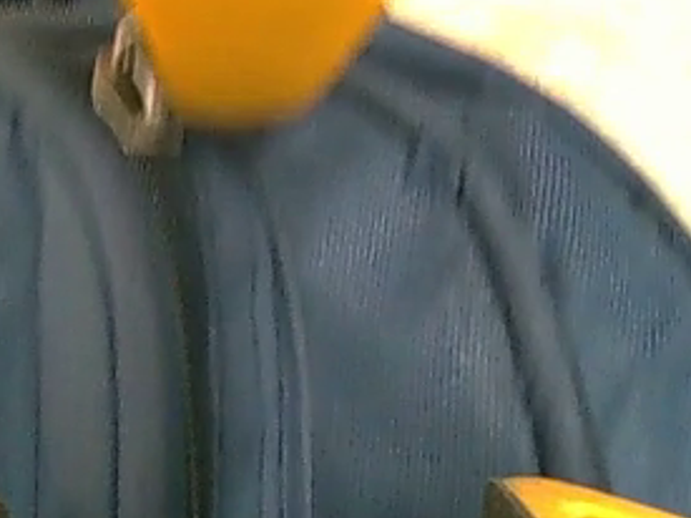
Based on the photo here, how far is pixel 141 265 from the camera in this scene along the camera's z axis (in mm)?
113

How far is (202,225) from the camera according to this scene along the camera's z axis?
0.116 m

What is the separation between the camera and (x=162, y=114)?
10.7 centimetres

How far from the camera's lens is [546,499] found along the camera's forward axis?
8.8cm

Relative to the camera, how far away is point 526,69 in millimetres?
280

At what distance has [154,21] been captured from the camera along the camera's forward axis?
3.35 inches

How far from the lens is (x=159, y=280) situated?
0.114 meters

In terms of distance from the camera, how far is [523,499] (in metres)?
0.088

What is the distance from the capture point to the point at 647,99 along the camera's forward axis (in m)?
0.273
